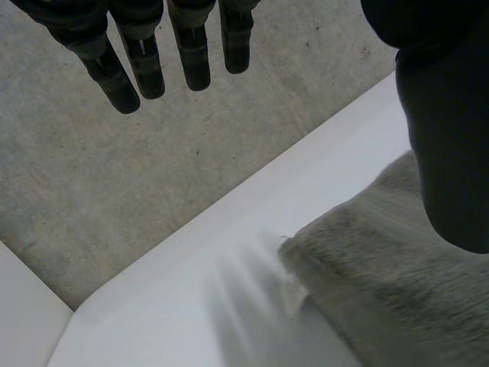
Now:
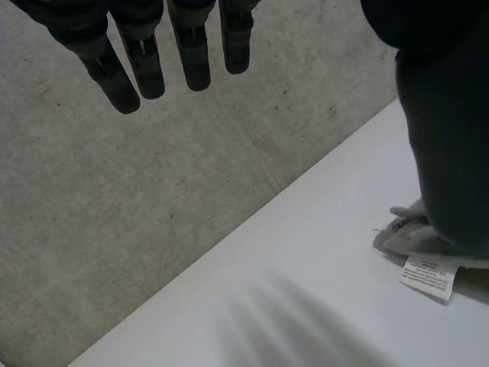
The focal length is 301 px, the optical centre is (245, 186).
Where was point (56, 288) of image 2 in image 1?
[87, 216]
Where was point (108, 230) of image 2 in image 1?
[135, 163]
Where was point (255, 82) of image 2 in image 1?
[287, 16]
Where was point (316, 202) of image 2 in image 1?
[348, 137]
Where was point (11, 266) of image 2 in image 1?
[45, 192]
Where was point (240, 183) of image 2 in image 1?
[266, 122]
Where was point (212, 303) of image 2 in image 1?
[240, 228]
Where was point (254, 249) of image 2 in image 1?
[282, 182]
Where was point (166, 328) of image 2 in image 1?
[194, 252]
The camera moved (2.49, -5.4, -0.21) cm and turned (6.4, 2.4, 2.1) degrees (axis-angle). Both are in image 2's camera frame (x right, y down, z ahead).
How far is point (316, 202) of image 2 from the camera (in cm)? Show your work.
Match in image 1: (348, 137)
Lens distortion: small
With the camera's turn undone = (348, 137) rotated by (-6.4, -2.4, -2.1) degrees = (332, 168)
Disparity in y = 168 - 202 = -34 px
Pixels from centre = 168 - 186 = -18 px
Depth = (focal length * move down - pixels from centre * move ahead) / disparity = (301 * (-5.4) - (-18) * (-0.21)) / (-34) = (-1625.4 - 3.78) / (-34) = -1629.18 / (-34) = 47.9 cm
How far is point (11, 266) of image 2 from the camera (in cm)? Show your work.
Match in image 1: (45, 192)
Lens distortion: small
With the camera's turn undone = (45, 192) rotated by (-6.4, -2.4, -2.1) degrees = (25, 234)
Disparity in y = 234 - 266 = -32 px
Pixels from centre = 234 - 186 = 48 px
Depth = (focal length * move down - pixels from centre * move ahead) / disparity = (301 * (-5.4) - 48 * (-0.21)) / (-32) = (-1625.4 - (-10.08)) / (-32) = -1615.32 / (-32) = 50.5 cm
